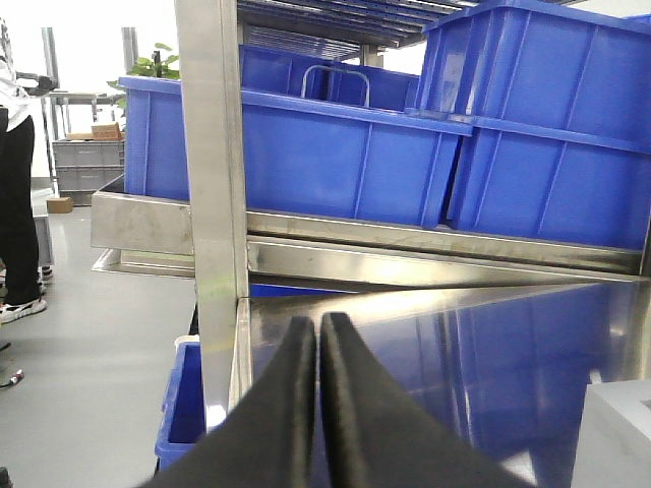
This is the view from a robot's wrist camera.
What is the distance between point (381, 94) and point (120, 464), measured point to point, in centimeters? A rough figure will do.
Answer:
130
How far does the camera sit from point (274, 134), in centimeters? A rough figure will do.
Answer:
67
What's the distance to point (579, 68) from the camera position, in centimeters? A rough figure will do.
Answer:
70
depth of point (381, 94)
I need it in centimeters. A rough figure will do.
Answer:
158
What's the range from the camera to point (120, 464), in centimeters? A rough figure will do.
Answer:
136
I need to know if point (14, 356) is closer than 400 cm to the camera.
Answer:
yep
